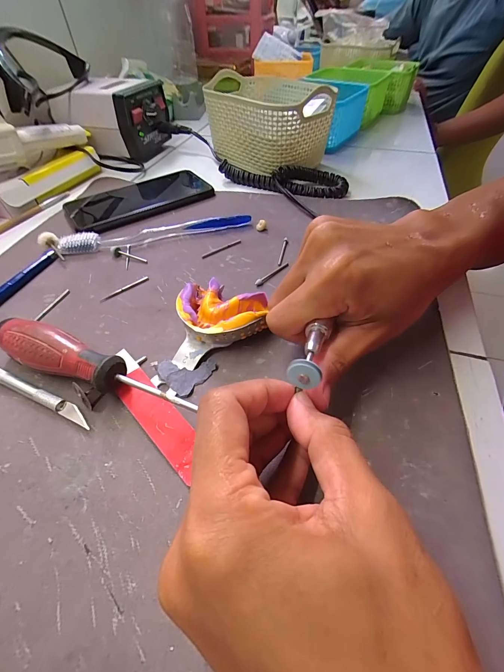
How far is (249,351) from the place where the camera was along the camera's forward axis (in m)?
0.209

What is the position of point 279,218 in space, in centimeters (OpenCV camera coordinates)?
(3.0, -13.1, 33.0)

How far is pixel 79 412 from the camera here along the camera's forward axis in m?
0.175

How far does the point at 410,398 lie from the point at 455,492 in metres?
0.053

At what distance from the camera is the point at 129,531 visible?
14.0 cm

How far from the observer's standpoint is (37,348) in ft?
0.588

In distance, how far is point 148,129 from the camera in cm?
44.8

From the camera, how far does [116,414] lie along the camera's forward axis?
0.179 meters

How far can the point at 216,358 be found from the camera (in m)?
0.204

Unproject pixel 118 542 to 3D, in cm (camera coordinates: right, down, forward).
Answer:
(-6.1, 9.5, 13.7)

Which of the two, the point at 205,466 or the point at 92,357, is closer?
the point at 205,466

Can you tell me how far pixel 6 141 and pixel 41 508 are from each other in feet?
1.258

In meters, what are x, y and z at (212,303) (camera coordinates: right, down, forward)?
(-0.028, -0.023, 0.209)

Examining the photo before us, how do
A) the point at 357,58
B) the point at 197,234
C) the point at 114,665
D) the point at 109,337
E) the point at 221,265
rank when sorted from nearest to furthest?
the point at 114,665, the point at 109,337, the point at 221,265, the point at 197,234, the point at 357,58

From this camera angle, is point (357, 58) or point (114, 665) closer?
point (114, 665)

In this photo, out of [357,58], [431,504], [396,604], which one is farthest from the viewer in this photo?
[357,58]

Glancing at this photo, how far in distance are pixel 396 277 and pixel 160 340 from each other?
0.159 meters

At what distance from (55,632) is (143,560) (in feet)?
0.121

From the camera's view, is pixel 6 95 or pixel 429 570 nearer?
pixel 429 570

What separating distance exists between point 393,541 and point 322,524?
0.020 m

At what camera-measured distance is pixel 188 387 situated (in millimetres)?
188

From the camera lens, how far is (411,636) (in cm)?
7.2

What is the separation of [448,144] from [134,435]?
1047 mm
